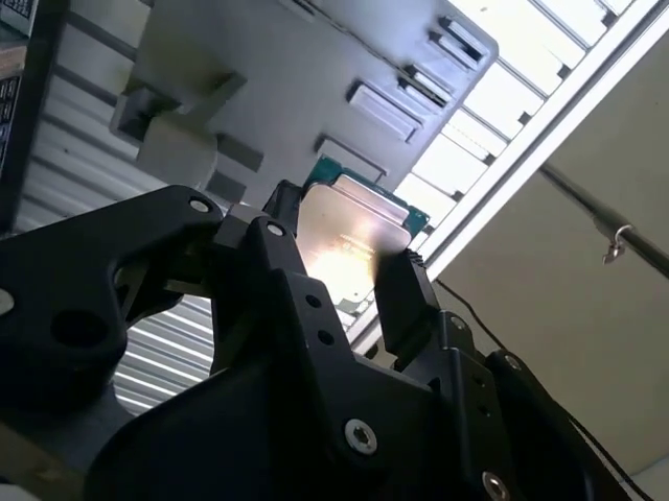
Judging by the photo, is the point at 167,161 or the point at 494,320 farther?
the point at 494,320

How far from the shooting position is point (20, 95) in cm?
28.9

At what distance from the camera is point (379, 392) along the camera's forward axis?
8.0cm

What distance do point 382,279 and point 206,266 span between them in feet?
0.238

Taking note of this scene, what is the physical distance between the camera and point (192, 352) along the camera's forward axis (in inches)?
18.08

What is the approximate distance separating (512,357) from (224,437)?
0.085 m

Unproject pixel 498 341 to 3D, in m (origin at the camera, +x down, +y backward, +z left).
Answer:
(0.349, -1.556, -0.621)

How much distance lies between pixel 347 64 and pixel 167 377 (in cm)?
39.6

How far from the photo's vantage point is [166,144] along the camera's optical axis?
184 millimetres

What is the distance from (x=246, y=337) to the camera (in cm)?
8.8

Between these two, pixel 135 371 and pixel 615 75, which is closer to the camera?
pixel 615 75

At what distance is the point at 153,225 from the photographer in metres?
0.090

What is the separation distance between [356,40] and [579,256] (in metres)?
1.371

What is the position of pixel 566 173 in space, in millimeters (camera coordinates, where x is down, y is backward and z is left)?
(-228, -1229, -696)

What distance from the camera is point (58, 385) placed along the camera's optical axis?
56mm

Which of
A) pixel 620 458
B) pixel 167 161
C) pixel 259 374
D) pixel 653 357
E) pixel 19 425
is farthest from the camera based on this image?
pixel 620 458

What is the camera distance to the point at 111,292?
69 mm

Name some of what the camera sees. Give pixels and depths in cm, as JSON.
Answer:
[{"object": "cpu", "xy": [350, 234], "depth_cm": 14.5}]
